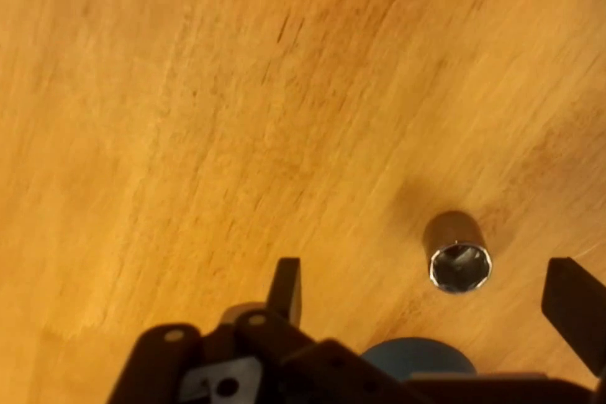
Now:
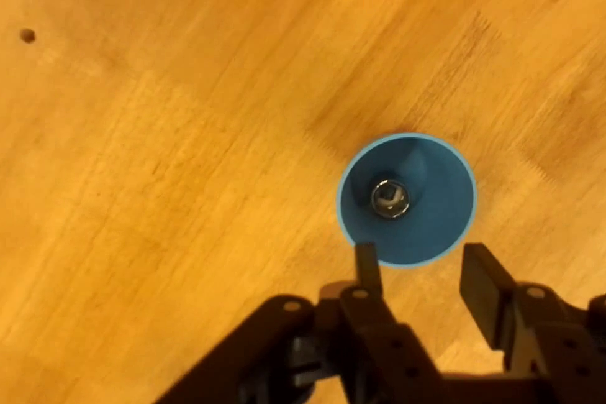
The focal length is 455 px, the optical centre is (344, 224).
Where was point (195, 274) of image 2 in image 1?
[359, 210]
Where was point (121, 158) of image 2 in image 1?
[222, 19]
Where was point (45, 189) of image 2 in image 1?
[112, 95]
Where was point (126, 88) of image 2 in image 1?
out of view
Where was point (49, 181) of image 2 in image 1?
[116, 81]
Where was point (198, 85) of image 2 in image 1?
out of view
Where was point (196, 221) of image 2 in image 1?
[356, 119]
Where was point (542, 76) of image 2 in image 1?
out of view
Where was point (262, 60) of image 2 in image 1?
out of view
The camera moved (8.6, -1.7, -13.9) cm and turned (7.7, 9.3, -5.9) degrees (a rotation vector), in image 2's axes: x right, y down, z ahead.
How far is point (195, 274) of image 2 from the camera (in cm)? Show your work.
Match in image 1: (359, 210)
Lens distortion: small
With the camera's turn undone = (359, 210) rotated by (-7.7, -9.3, 5.9) degrees = (283, 269)
Shift in x = 283 - 195 = 88 px
Pixels from centre = 283 - 344 = -61 px
Depth = (focal length * move right - pixels from centre * move ahead) / shift = (455 * 8.6 - (-61) * (-13.9)) / 88 = (3913 - 847.9) / 88 = 3065.1 / 88 = 34.8 cm
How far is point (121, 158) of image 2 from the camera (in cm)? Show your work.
Match in image 1: (222, 19)
Lens distortion: small
With the camera's turn undone = (222, 19) rotated by (-7.7, -9.3, 5.9) degrees = (167, 65)
Shift in y = 65 - 158 = -93 px
Pixels from centre = 65 - 224 = -159 px
Depth = (focal length * move down - pixels from centre * move ahead) / shift = (455 * (-1.7) - (-159) * (-13.9)) / (-93) = (-773.5 - 2210.1) / (-93) = -2983.6 / (-93) = 32.1 cm
